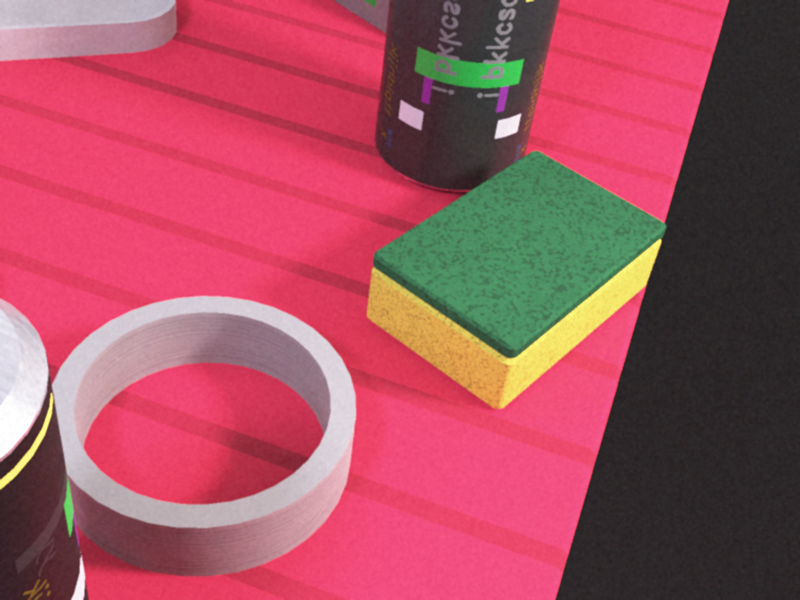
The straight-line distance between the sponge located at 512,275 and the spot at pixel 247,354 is 3.7 inches.
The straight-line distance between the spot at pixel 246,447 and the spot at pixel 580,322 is 4.9 inches.
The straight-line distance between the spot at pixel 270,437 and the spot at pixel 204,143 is 6.4 inches.
